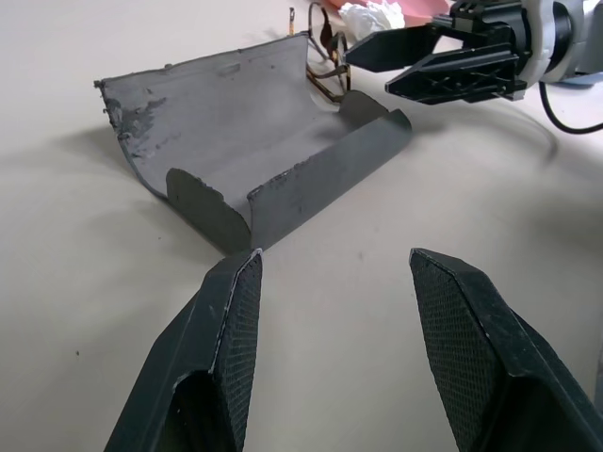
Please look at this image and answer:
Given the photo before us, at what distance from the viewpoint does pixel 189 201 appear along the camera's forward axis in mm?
169

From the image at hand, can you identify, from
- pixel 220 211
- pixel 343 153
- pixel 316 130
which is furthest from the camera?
pixel 316 130

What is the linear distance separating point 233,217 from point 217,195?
1.1 cm

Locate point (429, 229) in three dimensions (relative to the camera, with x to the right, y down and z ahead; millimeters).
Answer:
(75, 1, 217)

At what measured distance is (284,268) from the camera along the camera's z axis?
0.177 m

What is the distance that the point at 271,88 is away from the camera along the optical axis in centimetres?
24.5

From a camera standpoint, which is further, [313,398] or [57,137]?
[57,137]

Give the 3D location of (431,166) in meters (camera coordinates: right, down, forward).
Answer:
(0.093, -0.044, 0.263)

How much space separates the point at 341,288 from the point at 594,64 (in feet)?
0.798

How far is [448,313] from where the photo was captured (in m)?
0.078

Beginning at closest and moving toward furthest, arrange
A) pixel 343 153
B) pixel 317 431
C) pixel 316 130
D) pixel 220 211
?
1. pixel 317 431
2. pixel 220 211
3. pixel 343 153
4. pixel 316 130

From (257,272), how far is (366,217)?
4.54 inches

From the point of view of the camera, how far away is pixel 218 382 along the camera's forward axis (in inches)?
2.38

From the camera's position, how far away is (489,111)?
347 mm

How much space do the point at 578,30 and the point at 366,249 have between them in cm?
20.5

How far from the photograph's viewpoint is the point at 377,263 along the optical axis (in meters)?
0.191

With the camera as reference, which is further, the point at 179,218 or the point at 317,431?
the point at 179,218

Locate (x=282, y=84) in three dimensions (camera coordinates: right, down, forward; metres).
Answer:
(-0.013, -0.097, 0.250)

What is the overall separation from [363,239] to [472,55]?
0.121 m

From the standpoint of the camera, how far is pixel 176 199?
17.6cm

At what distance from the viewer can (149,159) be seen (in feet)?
0.645

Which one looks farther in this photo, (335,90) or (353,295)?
(335,90)

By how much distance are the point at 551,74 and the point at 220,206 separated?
0.837 ft
